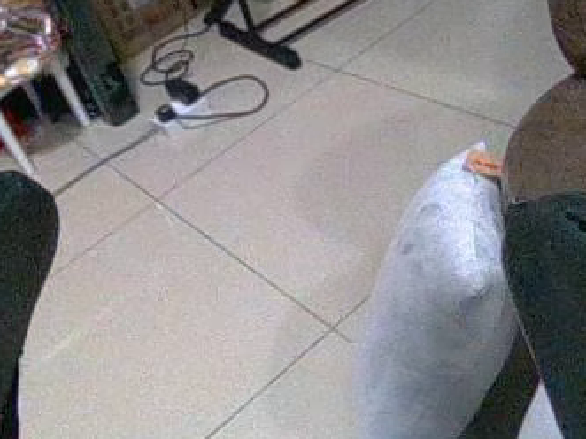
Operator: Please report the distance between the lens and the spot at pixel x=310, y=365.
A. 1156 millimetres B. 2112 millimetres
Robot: A.
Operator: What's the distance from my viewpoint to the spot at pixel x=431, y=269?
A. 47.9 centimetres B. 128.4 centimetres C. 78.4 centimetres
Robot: C.
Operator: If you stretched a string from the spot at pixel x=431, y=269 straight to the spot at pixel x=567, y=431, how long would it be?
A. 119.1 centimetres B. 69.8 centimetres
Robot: B.
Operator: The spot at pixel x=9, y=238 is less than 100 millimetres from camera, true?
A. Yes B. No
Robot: A.
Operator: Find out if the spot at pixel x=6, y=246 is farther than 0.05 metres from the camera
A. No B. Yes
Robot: B.
